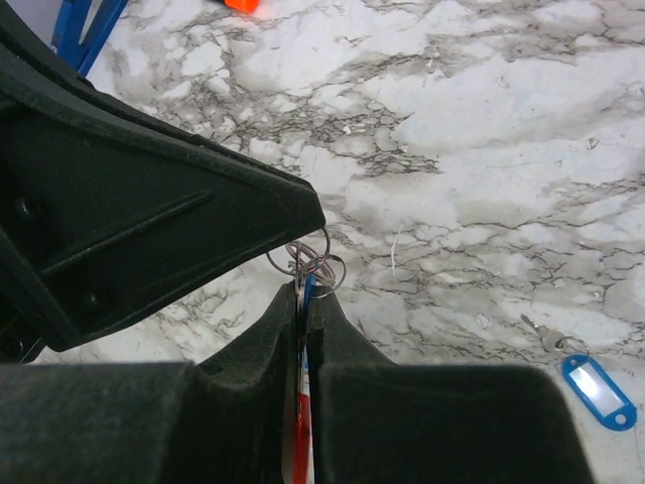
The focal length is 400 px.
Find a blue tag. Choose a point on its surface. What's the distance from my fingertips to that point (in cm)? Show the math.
Where the fingertips would meet: at (306, 292), depth: about 14.9 cm
Blue tag: at (610, 405), depth: about 24.1 cm
Forward = object depth - fingertip depth = 24.1 - 14.9 = 9.2 cm
Right of the fingertips: about 18.2 cm
Down from the fingertips: about 8.1 cm
Total distance = sqrt(forward^2 + right^2 + down^2) = sqrt(9.2^2 + 18.2^2 + 8.1^2) = 21.9 cm
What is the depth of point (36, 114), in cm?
9.7
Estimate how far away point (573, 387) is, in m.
0.250
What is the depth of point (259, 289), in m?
0.353
